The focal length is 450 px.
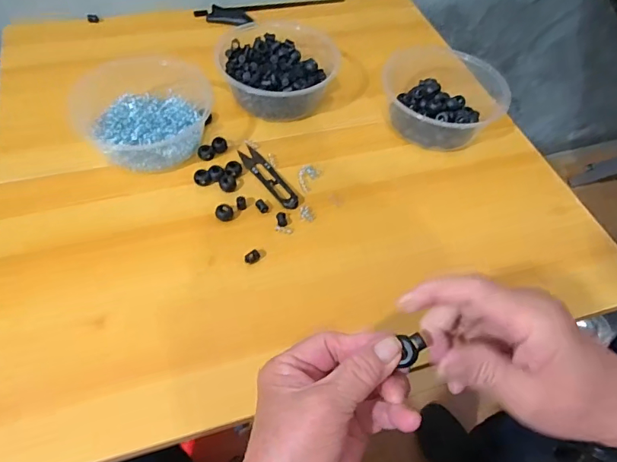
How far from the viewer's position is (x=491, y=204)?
1.561 ft

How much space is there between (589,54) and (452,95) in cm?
67.3

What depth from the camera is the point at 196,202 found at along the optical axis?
1.478ft

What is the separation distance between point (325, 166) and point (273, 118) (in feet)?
0.30

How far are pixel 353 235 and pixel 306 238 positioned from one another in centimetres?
4.5

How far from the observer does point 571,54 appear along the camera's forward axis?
102.1cm

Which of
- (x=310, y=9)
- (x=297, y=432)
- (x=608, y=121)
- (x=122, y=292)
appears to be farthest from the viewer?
(x=608, y=121)

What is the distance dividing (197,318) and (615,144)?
1.25 meters

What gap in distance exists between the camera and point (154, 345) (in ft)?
1.21

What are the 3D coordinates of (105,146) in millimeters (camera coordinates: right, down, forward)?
(-204, -85, 456)

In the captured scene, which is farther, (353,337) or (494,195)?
(494,195)

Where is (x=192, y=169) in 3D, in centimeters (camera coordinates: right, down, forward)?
(-12.0, -6.3, 47.2)

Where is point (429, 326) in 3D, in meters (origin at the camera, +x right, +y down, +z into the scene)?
(0.069, 0.054, 0.255)

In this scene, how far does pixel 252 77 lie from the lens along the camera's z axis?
523mm

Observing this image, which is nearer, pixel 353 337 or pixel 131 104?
pixel 353 337

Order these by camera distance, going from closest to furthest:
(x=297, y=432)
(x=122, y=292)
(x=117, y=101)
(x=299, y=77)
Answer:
(x=297, y=432) < (x=122, y=292) < (x=117, y=101) < (x=299, y=77)

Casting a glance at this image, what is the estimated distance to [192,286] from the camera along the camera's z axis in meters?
0.40

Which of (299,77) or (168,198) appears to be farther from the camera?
(299,77)

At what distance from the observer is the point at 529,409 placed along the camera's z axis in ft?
0.70

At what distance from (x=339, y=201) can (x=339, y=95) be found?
17.9 centimetres

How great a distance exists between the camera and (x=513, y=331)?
219 millimetres

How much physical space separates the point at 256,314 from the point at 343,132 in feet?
0.80

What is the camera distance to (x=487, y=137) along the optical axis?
53.1 centimetres
